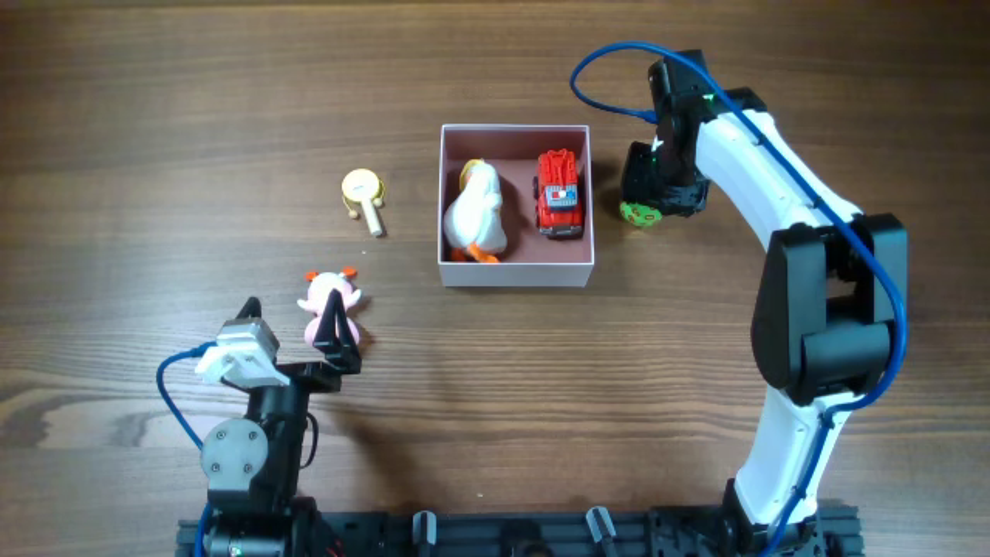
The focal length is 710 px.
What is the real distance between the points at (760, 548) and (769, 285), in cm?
30.9
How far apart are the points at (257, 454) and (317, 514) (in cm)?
15.1
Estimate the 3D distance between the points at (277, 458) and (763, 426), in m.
0.429
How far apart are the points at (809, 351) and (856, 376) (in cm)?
5.2
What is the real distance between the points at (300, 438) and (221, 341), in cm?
13.2
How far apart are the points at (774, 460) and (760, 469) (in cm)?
3.7
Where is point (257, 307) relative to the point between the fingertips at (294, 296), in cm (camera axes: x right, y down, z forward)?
-4.5, 1.2, 1.5
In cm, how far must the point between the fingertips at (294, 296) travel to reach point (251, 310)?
5.0
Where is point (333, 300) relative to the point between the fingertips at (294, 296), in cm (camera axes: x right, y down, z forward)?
4.8, 0.4, -3.0
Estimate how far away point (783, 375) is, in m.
0.524
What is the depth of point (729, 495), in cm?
72.2
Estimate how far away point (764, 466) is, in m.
0.637
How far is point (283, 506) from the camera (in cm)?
64.4
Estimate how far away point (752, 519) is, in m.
0.668
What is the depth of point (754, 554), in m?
0.693
